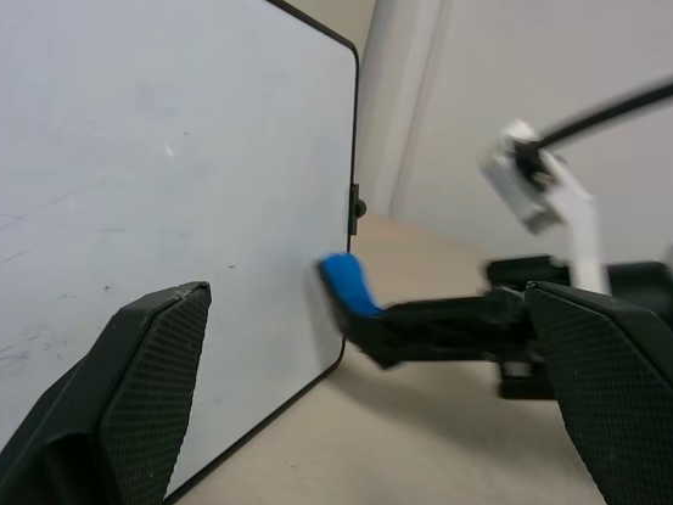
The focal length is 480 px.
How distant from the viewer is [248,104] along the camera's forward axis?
0.19 m

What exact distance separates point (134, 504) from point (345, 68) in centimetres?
23.8

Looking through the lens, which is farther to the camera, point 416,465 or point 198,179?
point 416,465

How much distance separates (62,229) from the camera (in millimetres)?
132

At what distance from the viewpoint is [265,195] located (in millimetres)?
213

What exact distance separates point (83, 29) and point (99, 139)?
0.03 m

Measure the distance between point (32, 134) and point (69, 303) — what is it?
0.05 meters

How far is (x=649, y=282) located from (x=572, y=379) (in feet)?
0.43

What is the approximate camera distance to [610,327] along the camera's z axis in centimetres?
7.6

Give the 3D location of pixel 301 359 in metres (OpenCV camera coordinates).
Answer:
(-0.019, 0.056, 0.251)

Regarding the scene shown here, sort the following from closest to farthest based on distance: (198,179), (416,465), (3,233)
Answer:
(3,233), (198,179), (416,465)

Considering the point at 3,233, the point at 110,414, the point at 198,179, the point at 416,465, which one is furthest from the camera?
the point at 416,465

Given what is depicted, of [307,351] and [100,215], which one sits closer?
[100,215]

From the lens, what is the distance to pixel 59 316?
0.14m

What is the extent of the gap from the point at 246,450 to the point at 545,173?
17.6 centimetres

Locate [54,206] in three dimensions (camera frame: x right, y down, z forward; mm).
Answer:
(-78, -13, 129)

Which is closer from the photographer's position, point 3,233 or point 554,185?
point 3,233

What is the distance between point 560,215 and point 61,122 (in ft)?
0.58

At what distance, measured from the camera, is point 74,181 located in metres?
0.13

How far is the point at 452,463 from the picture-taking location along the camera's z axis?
23.7 centimetres

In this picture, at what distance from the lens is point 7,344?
123mm

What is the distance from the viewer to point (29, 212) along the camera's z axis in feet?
0.40

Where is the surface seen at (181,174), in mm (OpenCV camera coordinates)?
(-55, -28, 168)
